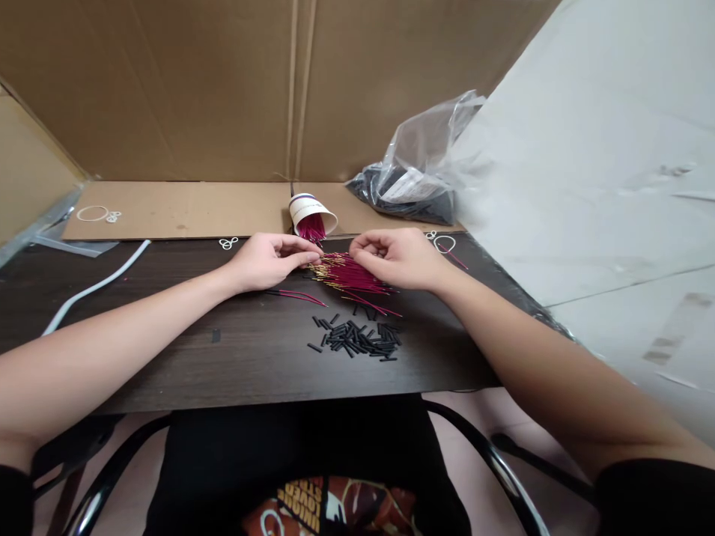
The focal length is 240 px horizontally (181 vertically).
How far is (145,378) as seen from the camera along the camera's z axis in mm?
213

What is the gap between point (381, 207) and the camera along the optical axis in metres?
0.459

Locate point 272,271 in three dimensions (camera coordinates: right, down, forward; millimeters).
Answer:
(-103, 6, 275)

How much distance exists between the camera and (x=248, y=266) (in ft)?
0.865

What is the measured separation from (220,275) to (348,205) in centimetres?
33.2

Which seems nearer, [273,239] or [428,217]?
[273,239]

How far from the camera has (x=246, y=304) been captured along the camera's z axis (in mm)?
300

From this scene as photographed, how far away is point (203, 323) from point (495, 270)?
0.488 m

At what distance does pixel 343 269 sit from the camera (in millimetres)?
376

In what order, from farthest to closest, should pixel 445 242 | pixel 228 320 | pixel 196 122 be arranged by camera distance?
1. pixel 445 242
2. pixel 196 122
3. pixel 228 320

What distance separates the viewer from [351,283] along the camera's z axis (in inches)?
14.46

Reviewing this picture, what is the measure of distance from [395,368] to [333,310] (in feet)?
0.379

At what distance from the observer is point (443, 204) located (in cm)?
48.1

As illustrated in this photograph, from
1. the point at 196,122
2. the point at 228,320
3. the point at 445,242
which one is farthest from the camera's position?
the point at 445,242

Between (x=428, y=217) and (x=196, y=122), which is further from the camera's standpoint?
(x=428, y=217)

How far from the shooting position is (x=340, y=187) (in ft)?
1.704

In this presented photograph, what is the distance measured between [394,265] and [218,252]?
271 millimetres

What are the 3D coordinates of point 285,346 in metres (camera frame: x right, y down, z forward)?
(-0.088, 0.128, 0.279)

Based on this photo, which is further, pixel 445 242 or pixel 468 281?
pixel 445 242

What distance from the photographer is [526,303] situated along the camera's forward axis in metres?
0.444

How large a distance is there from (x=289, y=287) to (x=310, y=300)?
1.59 inches

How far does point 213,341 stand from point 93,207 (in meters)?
0.376

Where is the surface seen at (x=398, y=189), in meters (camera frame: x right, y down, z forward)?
(0.063, -0.171, 0.419)
